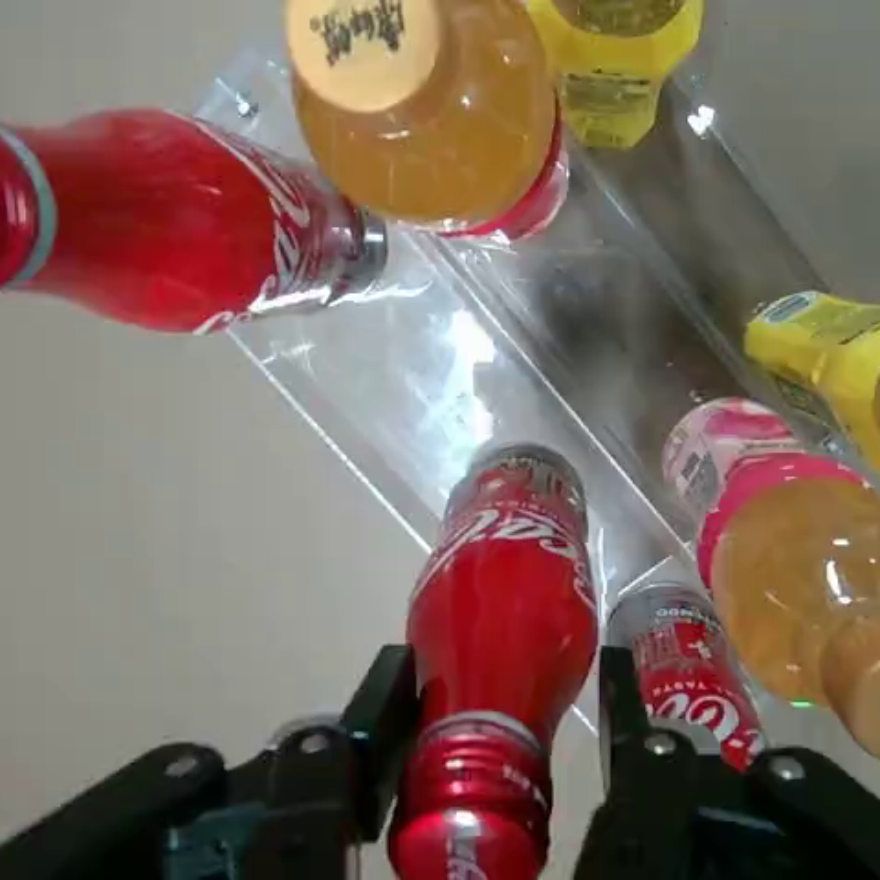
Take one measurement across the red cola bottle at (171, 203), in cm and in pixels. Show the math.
True size ≈ 4.6 cm
Endpoints: (170, 330), (172, 114)
Size in the image = √((172 − 170)² + (330 − 114)²) = 216 px
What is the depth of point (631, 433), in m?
0.437
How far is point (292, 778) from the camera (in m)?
0.098
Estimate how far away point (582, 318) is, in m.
0.422
